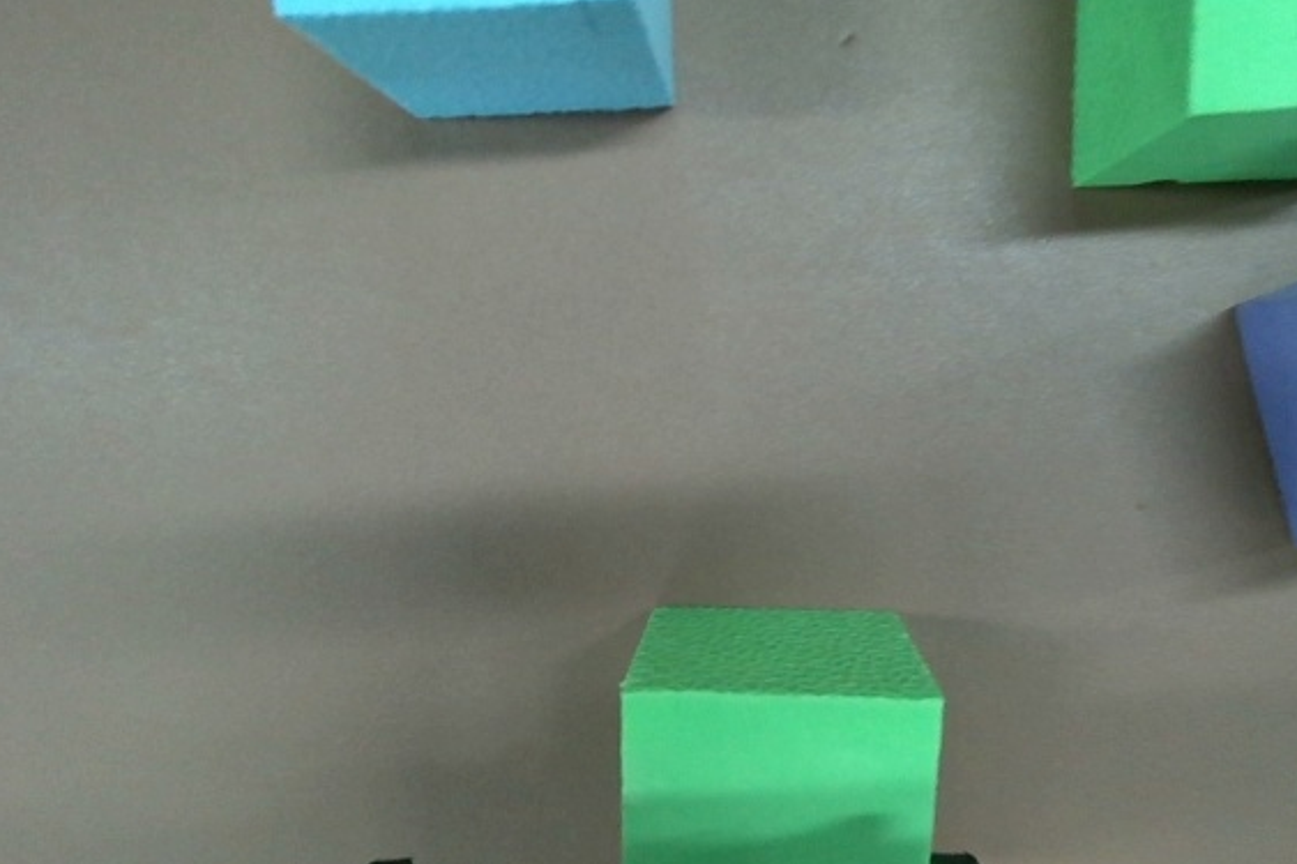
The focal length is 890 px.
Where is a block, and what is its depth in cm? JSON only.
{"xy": [1201, 88], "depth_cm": 14.3}
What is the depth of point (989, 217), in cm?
19.8
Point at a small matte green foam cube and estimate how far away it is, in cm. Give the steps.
Position in the image: (782, 731)
Edges: (625, 790), (933, 798)
Apparent size = sqrt((933 - 625)^2 + (798 - 790)^2) = 308 px
Actual size ≈ 5.7 cm
Depth = focal length * actual size / apparent size = 890 * 5.7 / 308 = 16.5 cm
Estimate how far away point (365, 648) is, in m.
0.226
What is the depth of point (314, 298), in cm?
20.9
